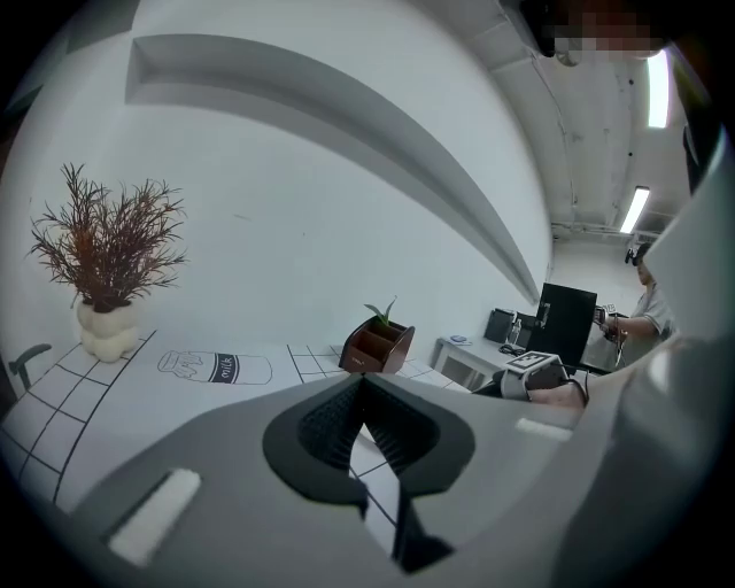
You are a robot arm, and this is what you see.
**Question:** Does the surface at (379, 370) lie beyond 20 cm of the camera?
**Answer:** yes

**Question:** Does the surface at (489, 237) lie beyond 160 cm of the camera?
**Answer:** no

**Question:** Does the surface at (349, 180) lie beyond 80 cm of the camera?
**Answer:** no

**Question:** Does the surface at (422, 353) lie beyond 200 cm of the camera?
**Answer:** no

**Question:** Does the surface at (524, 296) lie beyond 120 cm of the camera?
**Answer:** yes

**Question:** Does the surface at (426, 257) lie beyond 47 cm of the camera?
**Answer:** yes

